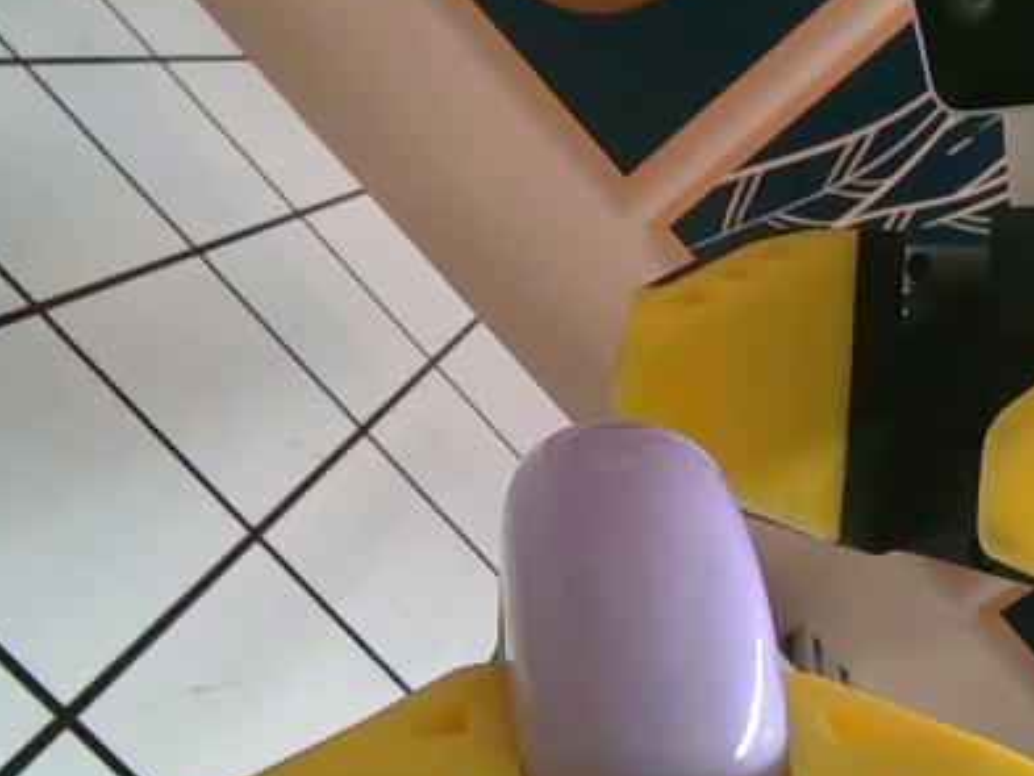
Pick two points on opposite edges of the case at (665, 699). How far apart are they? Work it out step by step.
Actual span ≈ 2.0 cm
Endpoints: (511, 699), (785, 699)
Apparent span = 785 - 511 = 274 px
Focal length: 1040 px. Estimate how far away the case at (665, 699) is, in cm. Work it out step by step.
Distance from the camera = focal length × actual span / apparent span = 1040 × 2.0 / 274 = 7.6 cm
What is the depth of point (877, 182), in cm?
65.5
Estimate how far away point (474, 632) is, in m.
0.408
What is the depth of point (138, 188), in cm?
42.1
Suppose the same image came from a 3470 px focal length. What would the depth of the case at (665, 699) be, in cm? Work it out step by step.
Distance from the camera = focal length × actual span / apparent span = 3470 × 2.0 / 274 = 25.3 cm
